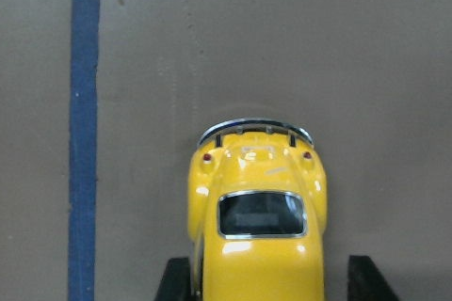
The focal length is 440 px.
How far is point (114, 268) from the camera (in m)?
0.167
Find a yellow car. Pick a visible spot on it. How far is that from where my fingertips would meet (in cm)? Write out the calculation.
Where the fingertips would meet: at (268, 283), depth ≈ 16.0 cm
Yellow car: at (257, 254), depth ≈ 12.9 cm
Ahead = object depth - fingertip depth = 12.9 - 16.0 = -3.1 cm
Right of the fingertips ≈ -0.5 cm
Down from the fingertips ≈ -2.0 cm
Distance = √(ahead² + right² + down²) = √((-3.1)² + (-0.5)² + (-2.0)²) = 3.7 cm
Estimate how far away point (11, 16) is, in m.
0.158
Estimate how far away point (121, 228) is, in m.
0.166
